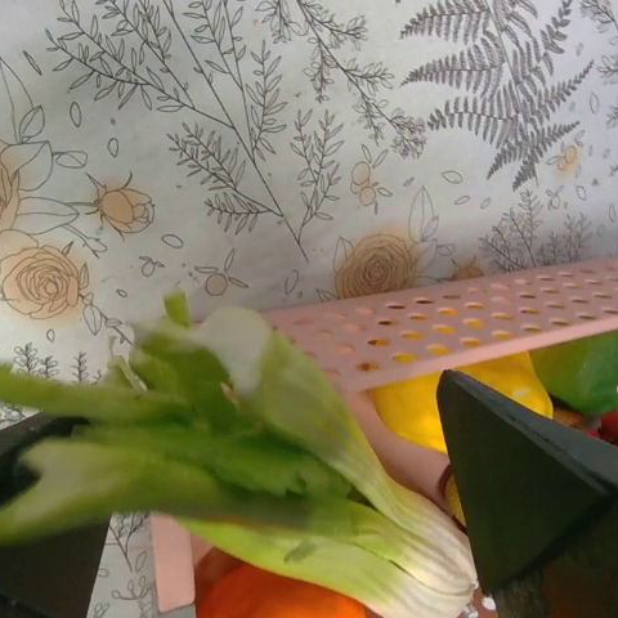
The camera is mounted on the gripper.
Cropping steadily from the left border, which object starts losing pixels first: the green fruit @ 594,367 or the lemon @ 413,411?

the lemon

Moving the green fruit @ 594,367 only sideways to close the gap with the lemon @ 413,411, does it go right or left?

left

